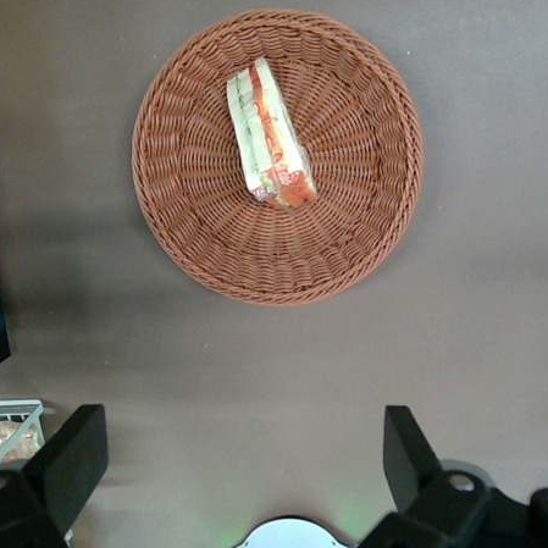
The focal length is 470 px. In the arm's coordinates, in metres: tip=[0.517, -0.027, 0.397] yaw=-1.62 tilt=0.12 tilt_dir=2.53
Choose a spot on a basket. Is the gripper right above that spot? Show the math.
Basket: pixel (254, 252)
Going straight down, the gripper lands at: (292, 218)
Offset right in the image ≈ -0.045 m
Offset up in the image ≈ -0.039 m
Image right, in the arm's axes = (cos(yaw), sin(yaw)) = (cos(-1.62), sin(-1.62)) = (-0.049, -0.999)
Image up, in the arm's axes = (-sin(yaw), cos(yaw)) = (0.999, -0.049)
Move = offset right × image right + offset up × image up = -0.045 × (-0.049, -0.999) + (-0.039) × (0.999, -0.049) = (-0.037, 0.047) m
Goal = tip + move = (0.517, -0.027) + (-0.037, 0.047) = (0.480, 0.020) m
Distance to move = √((-0.037)² + 0.047²) = 0.060 m
Lined up (within 0.02 m)? 0.060 ≥ 0.02, so no
